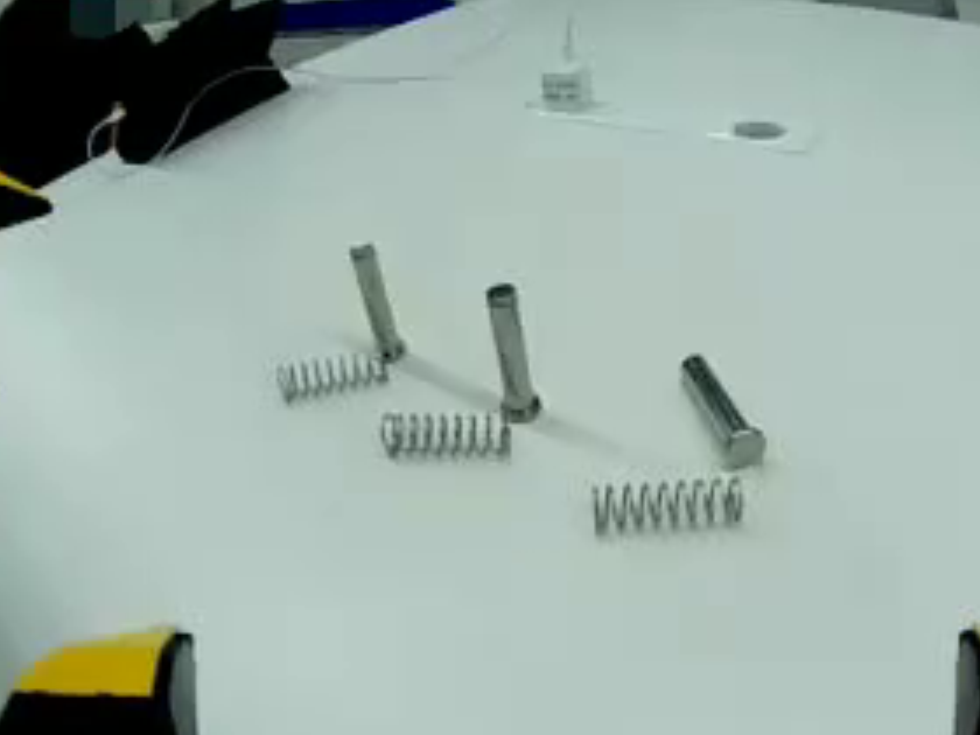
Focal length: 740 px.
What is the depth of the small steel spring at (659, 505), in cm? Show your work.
Real size ≈ 5.2 cm
Endpoints: (593, 510), (743, 500)
Size in the image = √((743 - 593)² + (510 - 500)²) = 150 px
Depth = focal length × real size / size in the image = 740 × 5.2 / 150 = 25.7 cm
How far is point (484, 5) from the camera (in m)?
1.181
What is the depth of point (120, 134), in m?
0.656
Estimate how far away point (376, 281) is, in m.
0.322
